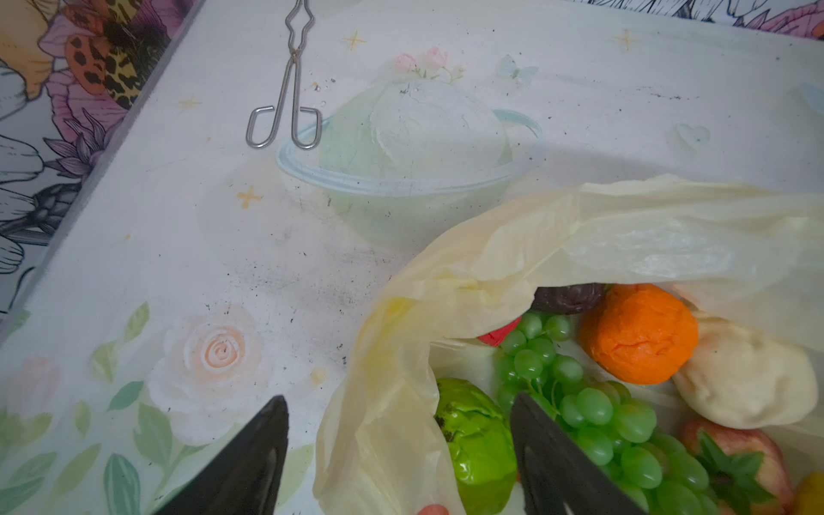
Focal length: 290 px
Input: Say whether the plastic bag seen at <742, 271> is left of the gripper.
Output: No
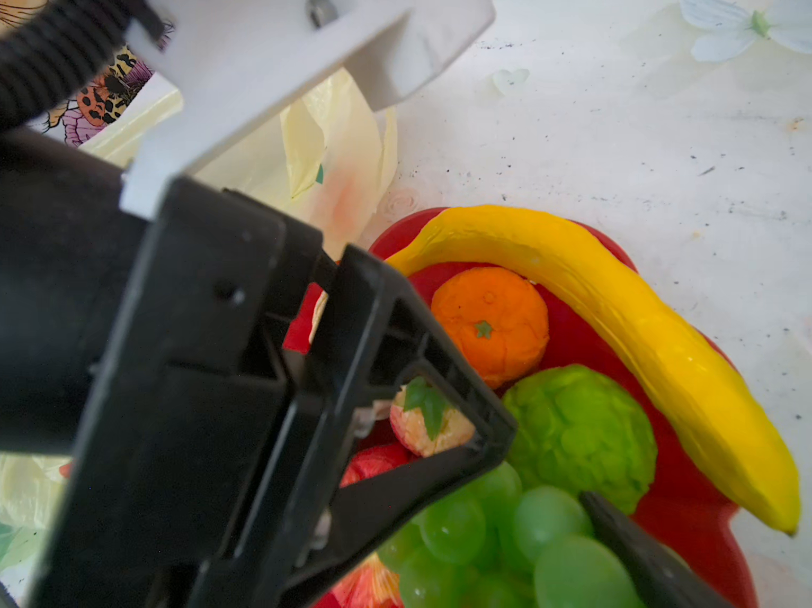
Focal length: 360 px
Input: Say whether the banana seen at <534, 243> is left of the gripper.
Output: No
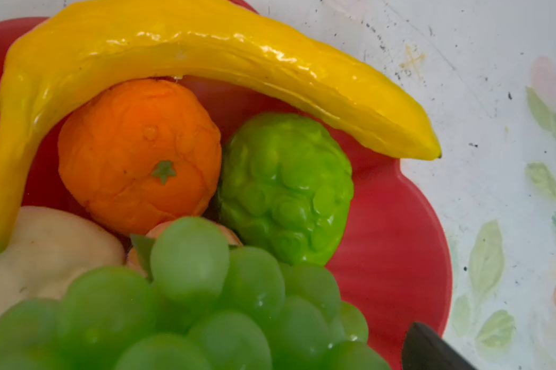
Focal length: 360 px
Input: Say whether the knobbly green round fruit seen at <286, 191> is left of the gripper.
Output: No
